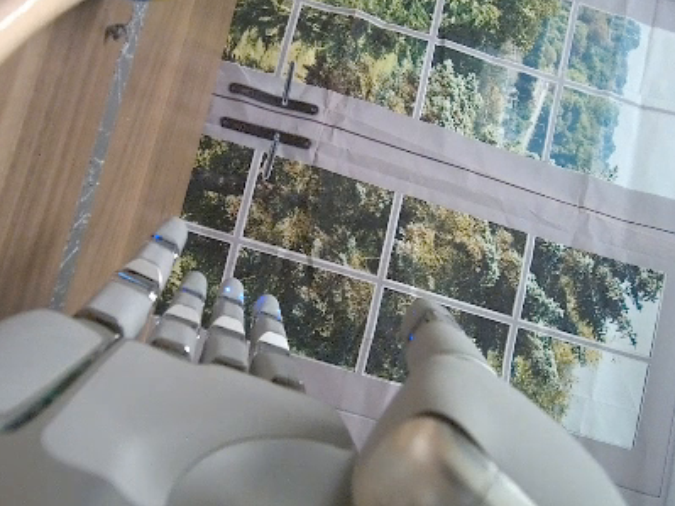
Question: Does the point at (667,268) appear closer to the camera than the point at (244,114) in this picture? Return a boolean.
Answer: False

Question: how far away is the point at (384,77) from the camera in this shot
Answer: About 55.4 cm

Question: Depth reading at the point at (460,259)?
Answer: About 54.8 cm

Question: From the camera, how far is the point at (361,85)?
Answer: About 54.4 cm

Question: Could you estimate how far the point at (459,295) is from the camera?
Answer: About 54.2 cm

